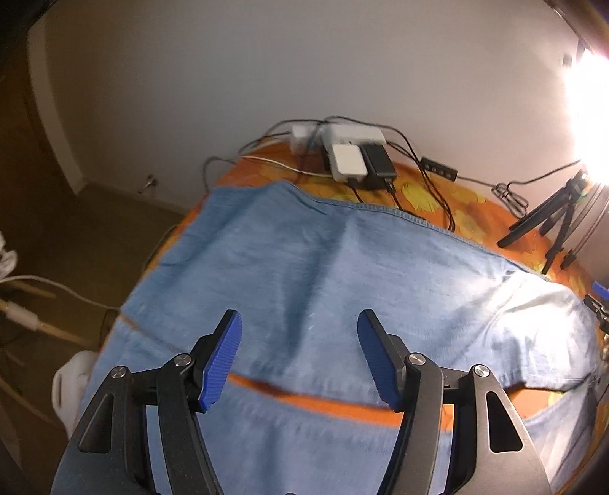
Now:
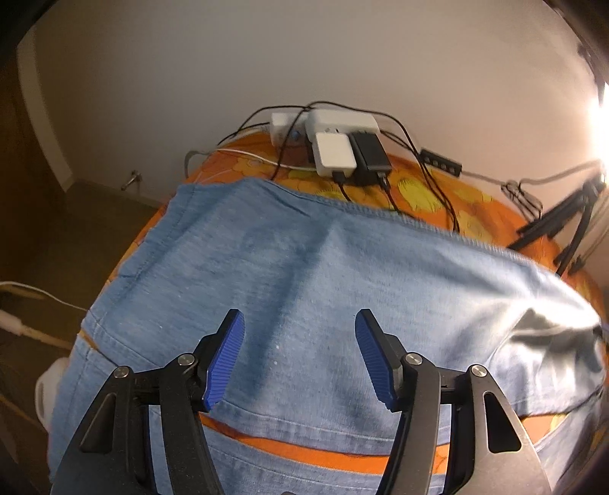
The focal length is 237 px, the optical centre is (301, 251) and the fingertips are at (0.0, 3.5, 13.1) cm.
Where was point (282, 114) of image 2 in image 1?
[302, 127]
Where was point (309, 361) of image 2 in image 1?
[337, 326]
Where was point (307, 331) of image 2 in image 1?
[334, 302]
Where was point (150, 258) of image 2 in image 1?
[192, 248]
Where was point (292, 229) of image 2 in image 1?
[315, 225]
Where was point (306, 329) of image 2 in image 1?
[333, 301]
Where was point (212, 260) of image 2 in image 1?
[250, 248]
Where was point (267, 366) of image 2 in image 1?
[304, 330]
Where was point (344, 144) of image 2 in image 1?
[356, 154]
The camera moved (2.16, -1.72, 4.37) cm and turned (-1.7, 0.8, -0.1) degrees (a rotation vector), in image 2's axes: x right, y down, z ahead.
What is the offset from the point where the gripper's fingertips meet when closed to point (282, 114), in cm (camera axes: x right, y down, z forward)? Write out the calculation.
Match in image 1: (302, 127)
Lens distortion: too large to triangulate
Depth by eye ≈ 28.3 cm
Right of the camera ≈ -2.5 cm
Down from the camera ≈ -18.7 cm
Offset = (right, down, depth) - fingertips = (-2.5, -18.7, 28.3) - (0.0, 3.5, 13.1) = (-2.5, -22.2, 15.2) cm
Would closing now pinch that exact spot? no
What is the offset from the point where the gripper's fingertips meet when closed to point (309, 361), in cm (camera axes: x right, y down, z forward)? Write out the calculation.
Match in image 1: (337, 326)
Lens distortion: too large to triangulate
Depth by eye ≈ 15.0 cm
Right of the camera ≈ 0.6 cm
Down from the camera ≈ 7.5 cm
Offset = (right, down, depth) - fingertips = (0.6, 7.5, 15.0) - (0.0, 3.5, 13.1) = (0.6, 4.0, 1.9) cm
Would closing now pinch that exact spot? no
